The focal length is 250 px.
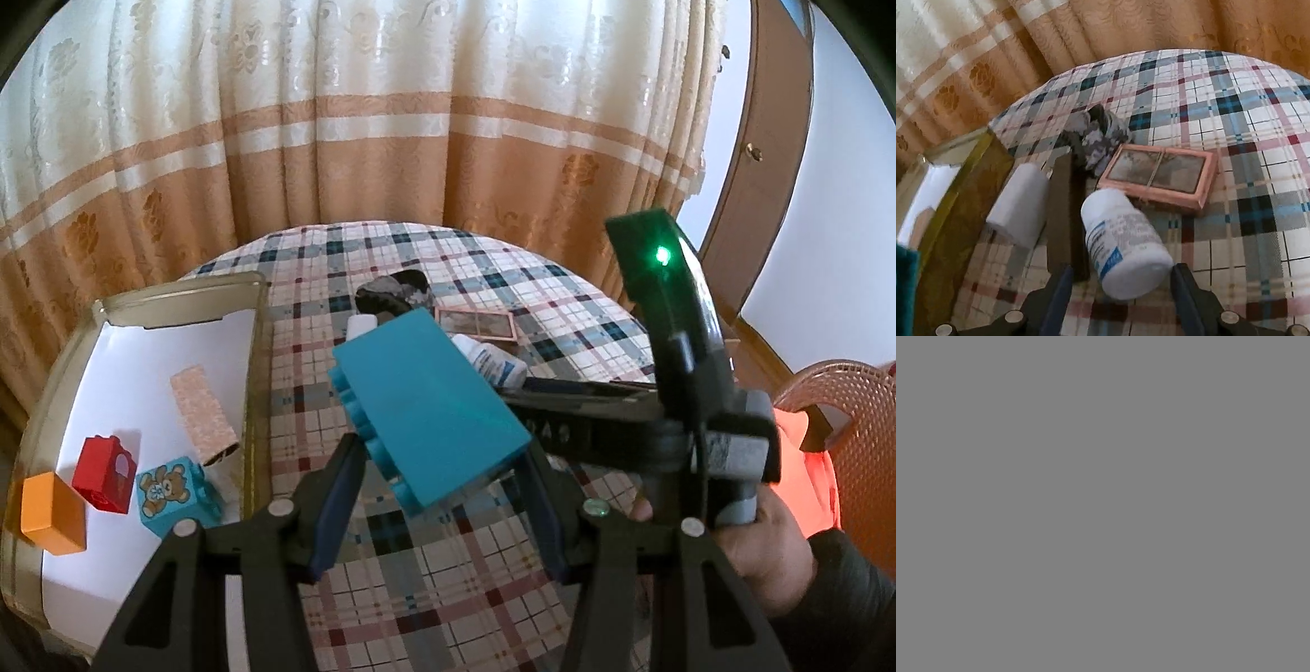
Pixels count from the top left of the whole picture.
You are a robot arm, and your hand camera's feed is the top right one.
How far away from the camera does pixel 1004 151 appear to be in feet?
0.854

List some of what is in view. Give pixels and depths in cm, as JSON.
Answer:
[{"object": "white pill bottle", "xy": [1120, 237], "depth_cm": 10.6}, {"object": "pink box", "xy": [1159, 176], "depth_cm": 14.8}, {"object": "black bar", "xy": [1062, 218], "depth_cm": 15.1}, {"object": "white roll", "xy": [1020, 210], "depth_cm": 16.0}]

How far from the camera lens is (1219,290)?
0.326 ft

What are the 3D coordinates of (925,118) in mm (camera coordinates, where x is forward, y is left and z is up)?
(627, 563, 181)

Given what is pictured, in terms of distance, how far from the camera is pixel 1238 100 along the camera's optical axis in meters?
0.184

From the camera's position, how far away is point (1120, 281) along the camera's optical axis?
0.098 m

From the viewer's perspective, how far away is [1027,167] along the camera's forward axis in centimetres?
17.6

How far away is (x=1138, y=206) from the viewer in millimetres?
155

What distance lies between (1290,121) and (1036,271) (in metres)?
0.217

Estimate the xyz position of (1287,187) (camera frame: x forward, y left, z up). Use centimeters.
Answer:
(11.6, -10.8, -0.7)

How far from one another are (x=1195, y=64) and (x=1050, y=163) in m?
0.190

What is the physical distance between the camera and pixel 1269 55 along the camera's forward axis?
0.374m

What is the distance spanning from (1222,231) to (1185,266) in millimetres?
38

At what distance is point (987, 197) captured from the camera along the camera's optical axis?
0.750 ft

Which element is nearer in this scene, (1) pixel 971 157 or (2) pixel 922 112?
(1) pixel 971 157

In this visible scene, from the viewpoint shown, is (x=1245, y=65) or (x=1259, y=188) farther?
(x=1245, y=65)

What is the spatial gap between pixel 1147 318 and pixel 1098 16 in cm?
39.5

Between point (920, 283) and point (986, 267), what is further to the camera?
point (986, 267)
